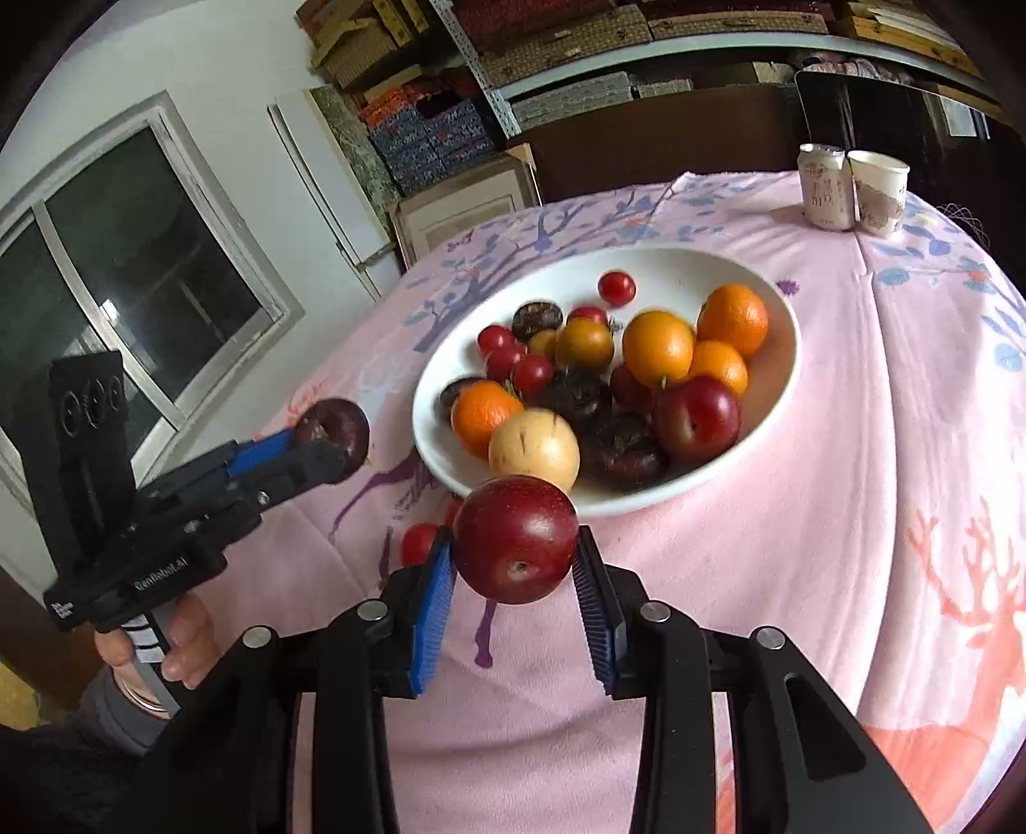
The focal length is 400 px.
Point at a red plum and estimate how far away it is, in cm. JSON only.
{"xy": [516, 539], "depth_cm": 10.1}
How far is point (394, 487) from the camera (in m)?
0.274
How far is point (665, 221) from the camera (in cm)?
40.4
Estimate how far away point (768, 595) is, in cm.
12.9
